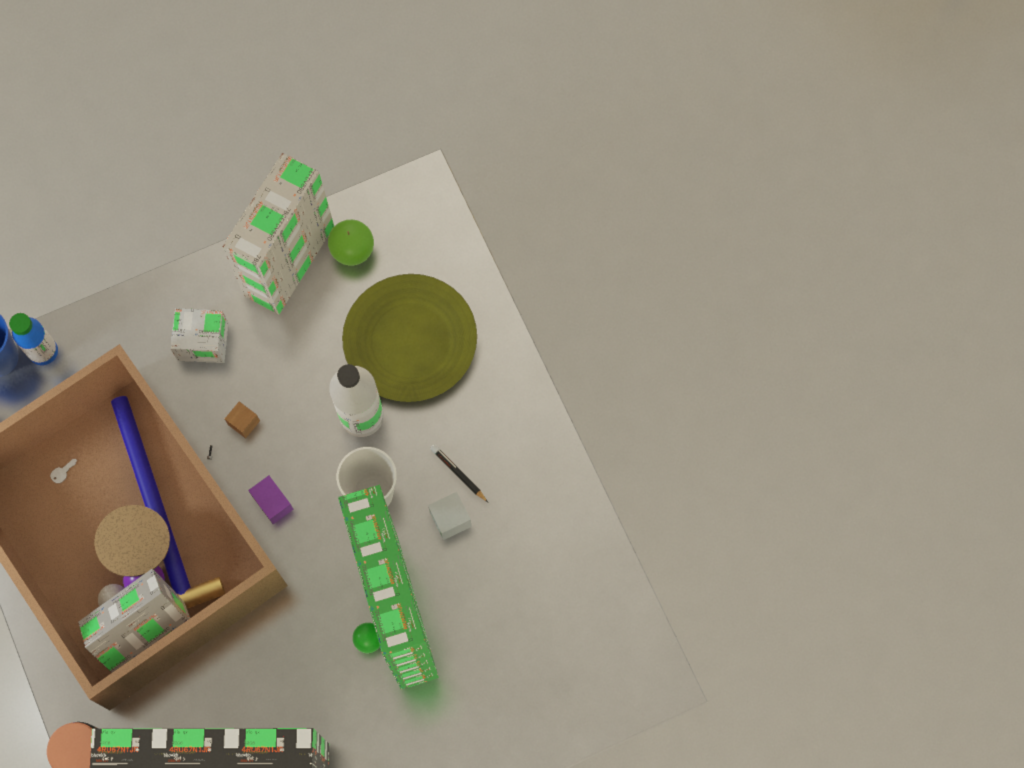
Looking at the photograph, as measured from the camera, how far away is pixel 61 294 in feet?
11.57

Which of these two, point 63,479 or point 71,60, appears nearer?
point 63,479

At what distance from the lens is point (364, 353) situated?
2.68 metres

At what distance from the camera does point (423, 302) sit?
2.71 metres

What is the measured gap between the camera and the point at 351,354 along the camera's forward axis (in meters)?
2.67

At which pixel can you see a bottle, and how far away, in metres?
(33, 339), 2.603 metres

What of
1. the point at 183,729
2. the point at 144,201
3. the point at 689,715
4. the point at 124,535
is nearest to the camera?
the point at 183,729

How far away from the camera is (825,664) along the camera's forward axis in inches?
129.63

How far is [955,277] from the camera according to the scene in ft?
11.52

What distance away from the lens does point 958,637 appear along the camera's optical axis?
10.839ft

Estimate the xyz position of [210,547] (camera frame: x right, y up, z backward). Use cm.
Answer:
(-43.2, -23.4, -260.5)

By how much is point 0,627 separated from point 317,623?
3.330ft

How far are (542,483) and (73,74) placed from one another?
158.9cm

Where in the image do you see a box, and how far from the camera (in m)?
(388, 587), 2.273 m

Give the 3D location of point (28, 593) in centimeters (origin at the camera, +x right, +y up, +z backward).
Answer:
(-65.6, -28.4, -247.1)

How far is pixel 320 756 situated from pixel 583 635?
40.8cm

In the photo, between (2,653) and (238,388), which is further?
(2,653)

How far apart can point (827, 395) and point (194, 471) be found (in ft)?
4.37

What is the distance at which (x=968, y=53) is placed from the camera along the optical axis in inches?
143.73
